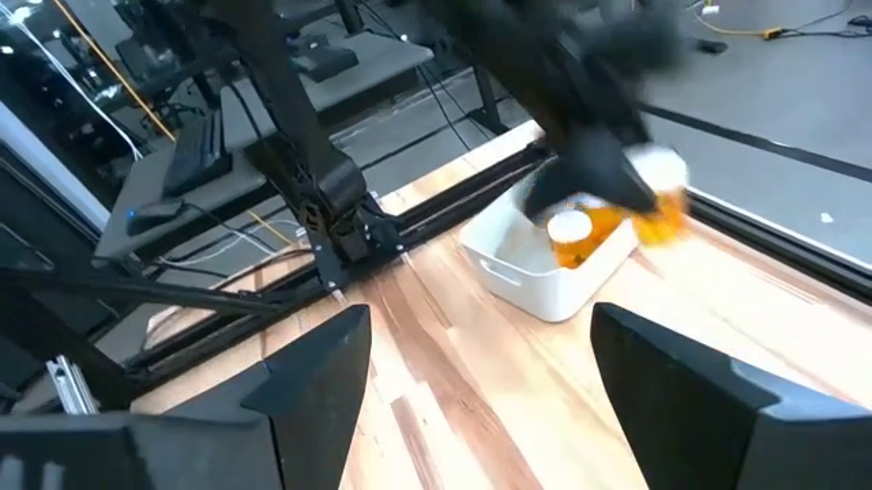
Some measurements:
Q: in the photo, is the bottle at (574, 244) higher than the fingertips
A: yes
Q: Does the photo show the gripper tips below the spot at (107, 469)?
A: no
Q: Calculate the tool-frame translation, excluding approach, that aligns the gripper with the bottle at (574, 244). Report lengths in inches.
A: right: 4.9 inches; down: 4.2 inches
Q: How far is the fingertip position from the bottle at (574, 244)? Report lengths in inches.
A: about 14.8 inches
